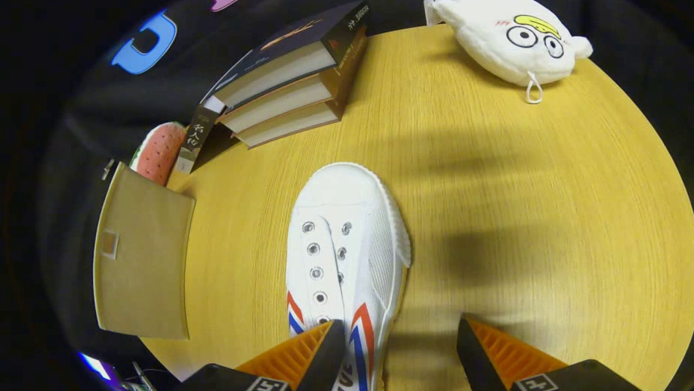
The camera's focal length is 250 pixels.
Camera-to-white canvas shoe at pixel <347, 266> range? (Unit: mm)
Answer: I'd say 151mm.
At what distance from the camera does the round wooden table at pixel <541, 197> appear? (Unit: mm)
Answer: Looks like 149mm.
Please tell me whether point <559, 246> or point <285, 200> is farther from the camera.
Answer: It's point <285, 200>.
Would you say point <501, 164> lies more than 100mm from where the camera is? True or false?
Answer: true
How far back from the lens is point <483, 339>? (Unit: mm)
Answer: I'd estimate 91mm.
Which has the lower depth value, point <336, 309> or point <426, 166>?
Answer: Should be point <336, 309>.
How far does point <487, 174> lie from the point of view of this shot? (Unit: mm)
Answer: Somewhere near 179mm.
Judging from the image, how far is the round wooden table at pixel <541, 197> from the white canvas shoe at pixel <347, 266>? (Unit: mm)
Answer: ~157mm
